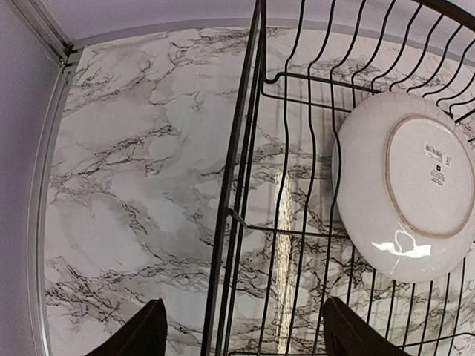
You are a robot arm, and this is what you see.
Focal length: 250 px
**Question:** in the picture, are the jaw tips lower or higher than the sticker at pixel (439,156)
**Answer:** lower

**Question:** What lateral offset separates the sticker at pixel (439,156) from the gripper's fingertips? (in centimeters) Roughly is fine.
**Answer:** right: 20 centimeters

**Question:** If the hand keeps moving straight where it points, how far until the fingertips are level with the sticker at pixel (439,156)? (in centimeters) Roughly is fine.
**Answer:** 14 centimeters

